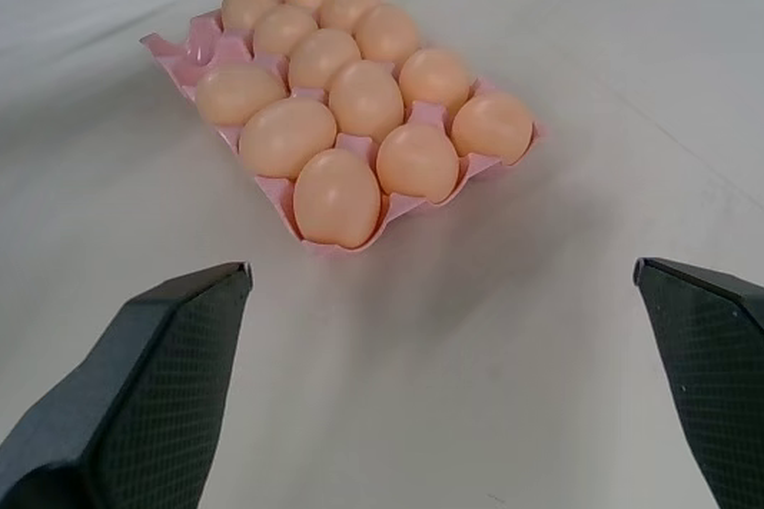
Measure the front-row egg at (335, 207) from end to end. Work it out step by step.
True span ≈ 4.3 cm
Endpoints: (329, 243), (346, 150)
Span in the image = sqrt((346 - 329)^2 + (243 - 150)^2) = 95 px
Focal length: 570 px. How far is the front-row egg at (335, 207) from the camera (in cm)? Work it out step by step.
Distance from the camera = focal length * true span / span in the image = 570 * 4.3 / 95 = 25.8 cm
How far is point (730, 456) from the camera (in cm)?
7.4
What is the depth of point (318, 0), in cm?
38.5
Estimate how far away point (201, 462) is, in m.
0.077
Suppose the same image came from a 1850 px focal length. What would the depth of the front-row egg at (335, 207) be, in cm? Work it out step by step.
Distance from the camera = focal length * true span / span in the image = 1850 * 4.3 / 95 = 83.7 cm
